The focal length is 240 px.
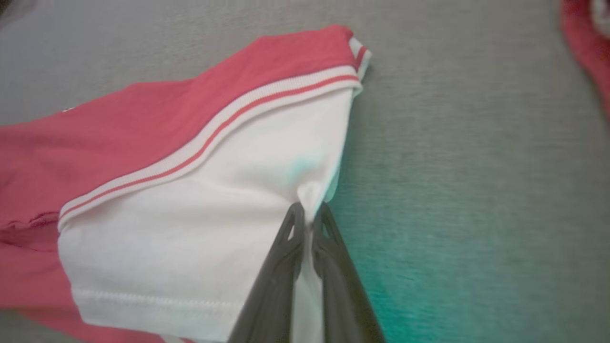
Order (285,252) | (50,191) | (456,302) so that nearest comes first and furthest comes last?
(285,252)
(456,302)
(50,191)

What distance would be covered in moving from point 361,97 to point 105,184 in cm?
15.5

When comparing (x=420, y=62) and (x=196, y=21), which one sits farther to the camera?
(x=196, y=21)

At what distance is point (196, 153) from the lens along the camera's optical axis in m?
0.126

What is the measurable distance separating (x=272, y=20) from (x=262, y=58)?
50 millimetres

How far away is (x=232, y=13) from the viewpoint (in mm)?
174

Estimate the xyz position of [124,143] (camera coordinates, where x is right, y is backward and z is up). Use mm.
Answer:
(-115, -146, 30)

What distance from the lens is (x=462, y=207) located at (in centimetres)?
10.6

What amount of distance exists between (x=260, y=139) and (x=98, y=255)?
0.102 metres

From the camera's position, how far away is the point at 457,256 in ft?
0.336

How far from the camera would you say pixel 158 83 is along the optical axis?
0.516 ft

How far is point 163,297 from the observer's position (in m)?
0.110

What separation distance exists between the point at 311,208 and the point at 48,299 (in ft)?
0.538

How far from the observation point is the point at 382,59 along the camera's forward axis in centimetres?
13.3

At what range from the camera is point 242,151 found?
0.116m

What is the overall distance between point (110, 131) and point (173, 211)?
8.7cm

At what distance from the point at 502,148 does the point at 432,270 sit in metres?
0.067

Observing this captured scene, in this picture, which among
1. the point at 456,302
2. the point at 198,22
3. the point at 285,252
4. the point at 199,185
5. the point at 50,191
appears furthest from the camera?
the point at 198,22

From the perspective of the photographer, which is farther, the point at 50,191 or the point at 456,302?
the point at 50,191

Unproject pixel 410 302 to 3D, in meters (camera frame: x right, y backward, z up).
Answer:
(0.046, -0.102, -0.049)

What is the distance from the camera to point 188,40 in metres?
0.175

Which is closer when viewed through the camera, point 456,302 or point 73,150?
point 456,302

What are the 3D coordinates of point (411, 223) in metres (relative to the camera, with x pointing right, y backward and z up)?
(0.049, -0.109, -0.015)
